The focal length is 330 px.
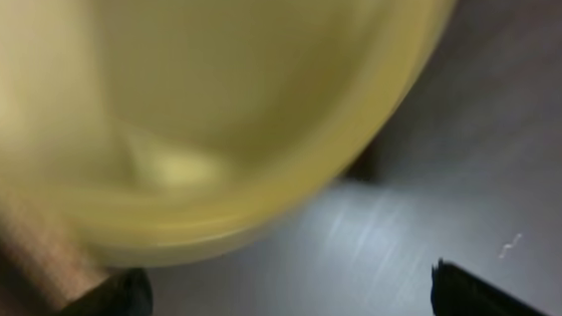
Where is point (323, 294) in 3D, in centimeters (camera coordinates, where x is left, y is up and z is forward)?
(-1.8, -5.7, 13.5)

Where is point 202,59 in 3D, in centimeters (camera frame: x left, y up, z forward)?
(2.7, 3.4, 11.3)

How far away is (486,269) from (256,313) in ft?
0.32

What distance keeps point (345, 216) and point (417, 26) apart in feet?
0.23

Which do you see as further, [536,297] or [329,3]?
[536,297]

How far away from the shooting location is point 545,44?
0.10 m

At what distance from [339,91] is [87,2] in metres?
0.09

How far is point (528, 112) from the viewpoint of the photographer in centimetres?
11.0

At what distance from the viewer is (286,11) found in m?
0.11

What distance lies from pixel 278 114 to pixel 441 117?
5.7 cm

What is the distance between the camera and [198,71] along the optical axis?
11.4 cm

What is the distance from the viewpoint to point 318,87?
112 millimetres

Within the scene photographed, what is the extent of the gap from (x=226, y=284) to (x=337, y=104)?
0.09 metres

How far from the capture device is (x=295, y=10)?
107mm

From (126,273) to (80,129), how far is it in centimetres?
6.3

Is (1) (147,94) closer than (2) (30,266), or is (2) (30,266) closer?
(1) (147,94)

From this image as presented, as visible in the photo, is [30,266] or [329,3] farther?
[30,266]

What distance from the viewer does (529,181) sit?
0.12 metres

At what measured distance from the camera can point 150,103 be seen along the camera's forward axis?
118 mm

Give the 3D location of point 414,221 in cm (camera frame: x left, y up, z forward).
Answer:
(-5.2, -2.4, 12.4)

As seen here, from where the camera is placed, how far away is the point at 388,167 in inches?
4.66
